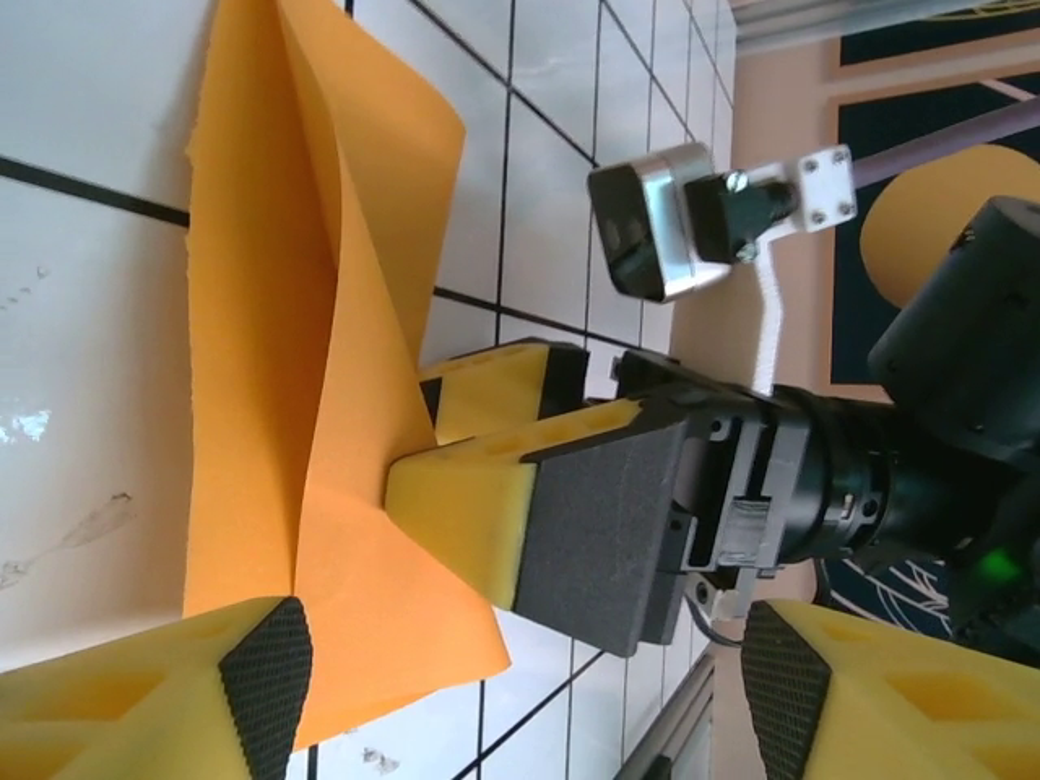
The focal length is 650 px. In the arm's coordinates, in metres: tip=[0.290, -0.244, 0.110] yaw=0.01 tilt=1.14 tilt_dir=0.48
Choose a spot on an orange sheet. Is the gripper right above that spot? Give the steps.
Orange sheet: pixel (327, 150)
Going straight down, the gripper lands at: (111, 540)
Gap right in the picture ≈ 0.046 m
Gap up in the picture ≈ 0.096 m
Picture right, in the arm's axes = (cos(yaw), sin(yaw)) = (cos(0.01), sin(0.01)) = (1.000, 0.010)
Picture up, in the arm's axes = (-sin(yaw), cos(yaw)) = (-0.010, 1.000)
Move = gap right × picture right + gap up × picture up = 0.046 × (1.000, 0.010) + 0.096 × (-0.010, 1.000) = (0.045, 0.096) m
New position = tip + move = (0.290, -0.244) + (0.045, 0.096) = (0.335, -0.148) m
Length of the move = √(0.045² + 0.096²) = 0.106 m
Lined up (within 0.02 m)? 0.106 ≥ 0.02, so no
